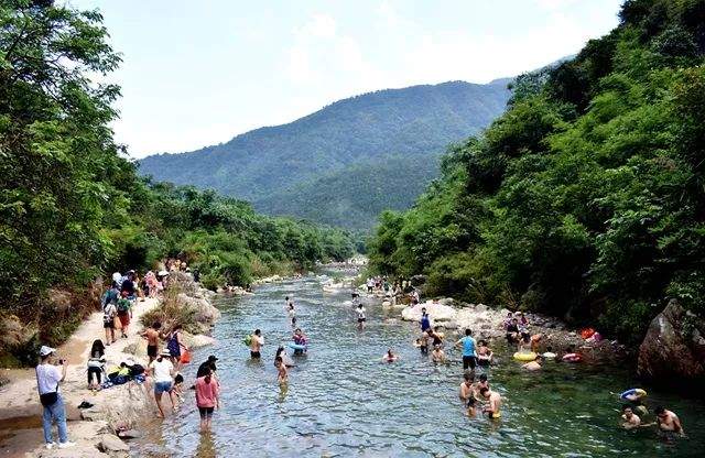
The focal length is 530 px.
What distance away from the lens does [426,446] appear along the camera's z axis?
13578 millimetres

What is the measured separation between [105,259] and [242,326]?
18.9m

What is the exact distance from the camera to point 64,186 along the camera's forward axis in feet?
39.6

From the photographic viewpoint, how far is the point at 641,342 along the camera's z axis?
19453mm

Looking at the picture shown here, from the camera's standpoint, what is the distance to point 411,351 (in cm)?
2503

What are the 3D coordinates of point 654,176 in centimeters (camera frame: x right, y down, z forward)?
(1043, -180, 1838)

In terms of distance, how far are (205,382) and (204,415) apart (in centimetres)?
102

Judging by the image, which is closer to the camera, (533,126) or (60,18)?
(60,18)

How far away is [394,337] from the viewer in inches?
1147

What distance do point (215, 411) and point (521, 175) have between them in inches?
1023

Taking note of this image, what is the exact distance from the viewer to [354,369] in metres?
22.1

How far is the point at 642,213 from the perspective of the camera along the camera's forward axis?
57.9 ft

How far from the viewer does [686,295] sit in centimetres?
1482

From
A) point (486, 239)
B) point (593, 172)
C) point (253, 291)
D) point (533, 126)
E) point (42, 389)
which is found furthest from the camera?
point (253, 291)

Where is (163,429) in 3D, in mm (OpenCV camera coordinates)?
(-5224, 5559, 14734)

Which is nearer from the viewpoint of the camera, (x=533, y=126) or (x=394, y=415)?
(x=394, y=415)

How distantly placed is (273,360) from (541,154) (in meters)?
24.3

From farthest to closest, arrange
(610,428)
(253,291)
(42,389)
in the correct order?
1. (253,291)
2. (610,428)
3. (42,389)

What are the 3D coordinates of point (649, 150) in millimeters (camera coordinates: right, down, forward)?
(12537, -3326, 22500)

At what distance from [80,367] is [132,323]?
26.1 ft

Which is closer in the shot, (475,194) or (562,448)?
(562,448)

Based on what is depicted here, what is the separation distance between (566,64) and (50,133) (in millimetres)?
47311

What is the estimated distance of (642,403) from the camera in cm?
1543
